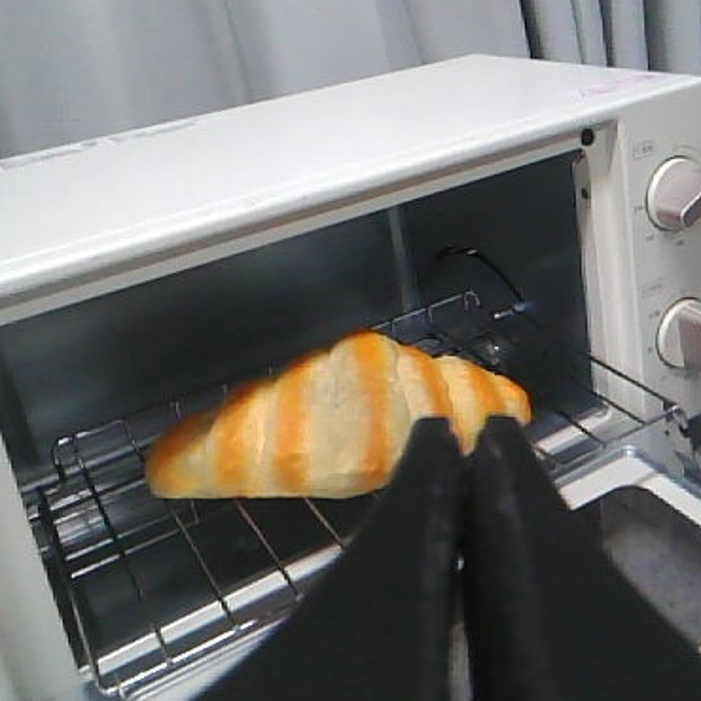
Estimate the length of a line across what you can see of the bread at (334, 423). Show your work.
Actual size ≈ 13.8 cm
Edges: (159, 496), (475, 366)
Apparent size = √((475 − 159)² + (496 − 366)²) = 342 px
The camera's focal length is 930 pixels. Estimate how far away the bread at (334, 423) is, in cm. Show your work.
Depth = focal length × actual size / apparent size = 930 × 13.8 / 342 = 37.5 cm
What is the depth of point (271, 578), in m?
0.371
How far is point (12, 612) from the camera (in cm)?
31.6
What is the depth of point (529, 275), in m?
0.489
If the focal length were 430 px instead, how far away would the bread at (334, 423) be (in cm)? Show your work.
Depth = focal length × actual size / apparent size = 430 × 13.8 / 342 = 17.4 cm
